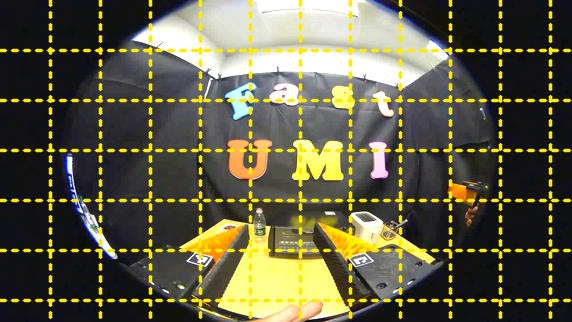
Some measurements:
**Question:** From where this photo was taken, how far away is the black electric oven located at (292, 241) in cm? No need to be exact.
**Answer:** Roughly 47 cm.

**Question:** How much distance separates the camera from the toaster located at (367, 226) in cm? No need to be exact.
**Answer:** Depth: 48 cm.

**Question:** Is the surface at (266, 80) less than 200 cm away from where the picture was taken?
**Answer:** yep

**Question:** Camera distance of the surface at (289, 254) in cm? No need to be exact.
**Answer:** The surface at (289, 254) sits about 47 cm away.

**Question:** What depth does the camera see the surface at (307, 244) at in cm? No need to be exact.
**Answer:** Depth: 47 cm.

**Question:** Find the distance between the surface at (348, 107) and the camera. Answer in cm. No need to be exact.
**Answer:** About 92 cm.

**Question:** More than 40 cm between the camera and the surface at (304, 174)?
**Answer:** yep

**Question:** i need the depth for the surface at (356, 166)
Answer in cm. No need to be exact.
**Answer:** Maybe 86 cm.

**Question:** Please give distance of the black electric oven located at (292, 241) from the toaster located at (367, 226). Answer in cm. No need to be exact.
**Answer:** About 32 cm.

